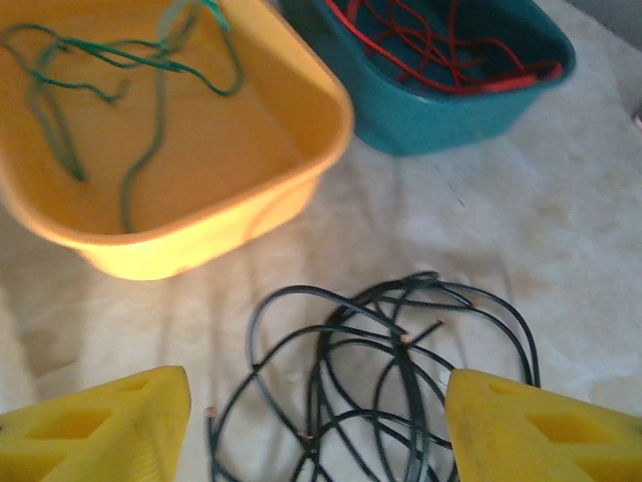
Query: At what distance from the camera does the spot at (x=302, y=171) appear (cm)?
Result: 18.1
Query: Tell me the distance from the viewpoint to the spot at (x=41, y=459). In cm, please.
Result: 6.0
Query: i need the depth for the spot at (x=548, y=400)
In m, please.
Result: 0.074
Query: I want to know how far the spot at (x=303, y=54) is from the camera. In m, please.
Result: 0.221
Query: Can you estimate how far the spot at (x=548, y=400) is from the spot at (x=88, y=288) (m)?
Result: 0.209
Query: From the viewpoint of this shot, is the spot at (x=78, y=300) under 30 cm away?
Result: yes
